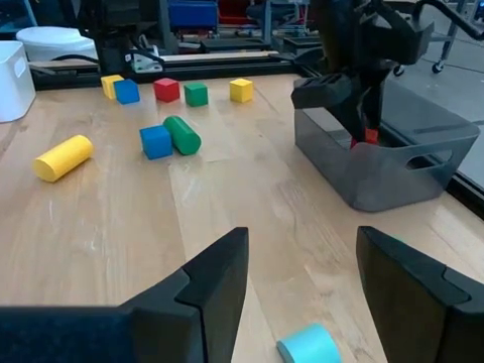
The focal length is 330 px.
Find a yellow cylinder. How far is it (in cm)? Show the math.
Location: (64, 158)
Edges: (37, 175), (91, 142)
Span in pixels = √((91 - 37)² + (175 - 142)²) = 63 px
Physical span ≈ 6.8 cm
Depth = focal length · physical span / span in pixels = 330 · 6.8 / 63 = 35.6 cm
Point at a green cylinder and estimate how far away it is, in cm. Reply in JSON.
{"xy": [182, 133], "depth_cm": 40.8}
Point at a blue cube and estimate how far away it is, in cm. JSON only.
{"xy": [156, 142], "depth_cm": 39.7}
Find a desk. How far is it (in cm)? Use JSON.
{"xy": [100, 232], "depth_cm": 30.1}
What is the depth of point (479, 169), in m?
2.08
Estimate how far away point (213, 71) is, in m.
0.67
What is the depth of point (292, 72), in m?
0.72
